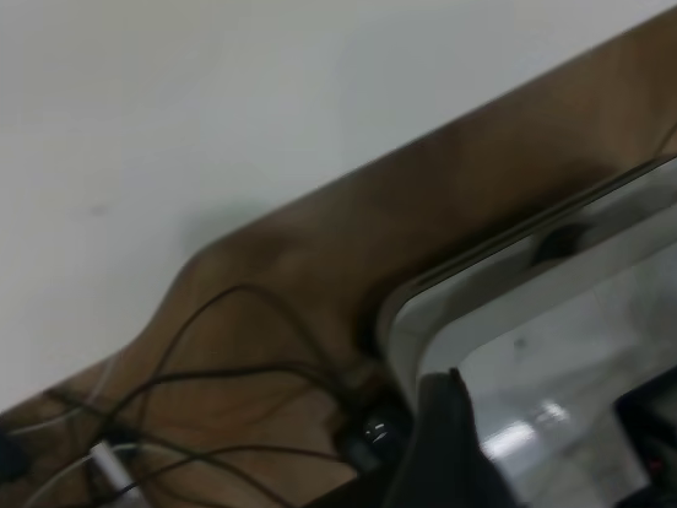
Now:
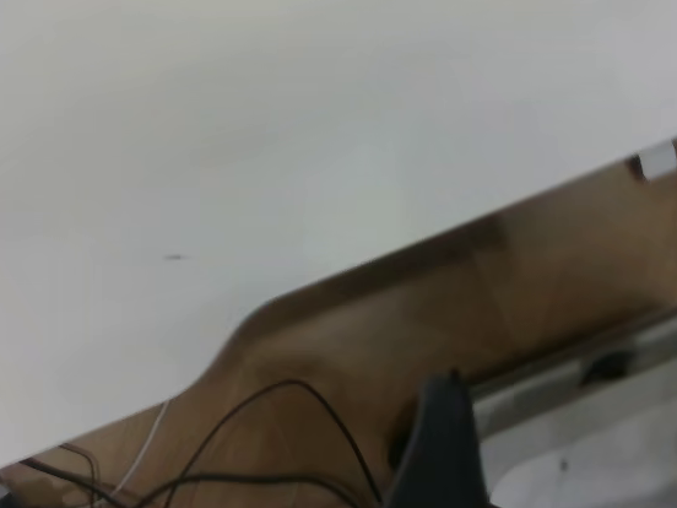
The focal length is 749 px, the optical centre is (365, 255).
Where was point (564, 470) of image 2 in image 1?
[521, 347]
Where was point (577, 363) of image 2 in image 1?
[529, 239]
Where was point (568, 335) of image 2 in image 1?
[521, 206]
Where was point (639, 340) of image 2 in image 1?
[589, 211]
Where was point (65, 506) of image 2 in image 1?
[42, 418]
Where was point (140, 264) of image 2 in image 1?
[69, 222]
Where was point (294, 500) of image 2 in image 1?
[267, 388]
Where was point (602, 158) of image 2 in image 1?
[544, 63]
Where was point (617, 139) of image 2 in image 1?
[559, 40]
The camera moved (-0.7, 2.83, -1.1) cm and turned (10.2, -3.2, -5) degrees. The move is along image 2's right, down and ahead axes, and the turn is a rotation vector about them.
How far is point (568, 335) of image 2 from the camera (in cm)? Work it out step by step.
Match in image 1: (521, 206)
Lens distortion: small
Without the rotation = (521, 206) rotated by (-10.2, 3.2, 5) degrees = (564, 356)
Parallax in y = 356 - 335 = 21 px
Pixels from centre = 356 - 255 = 101 px
Depth = (focal length × move down - pixels from centre × move ahead) / parallax = (749 × 2.83 - 101 × (-1.1)) / 21 = (2119.67 - (-111.1)) / 21 = 2230.77 / 21 = 106.2 cm
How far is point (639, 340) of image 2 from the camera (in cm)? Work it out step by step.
Match in image 1: (589, 211)
Lens distortion: small
Without the rotation = (589, 211) rotated by (-10.2, 3.2, 5) degrees = (635, 367)
Parallax in y = 367 - 340 = 27 px
Pixels from centre = 367 - 255 = 112 px
Depth = (focal length × move down - pixels from centre × move ahead) / parallax = (749 × 2.83 - 112 × (-1.1)) / 27 = (2119.67 - (-123.2)) / 27 = 2242.87 / 27 = 83.1 cm
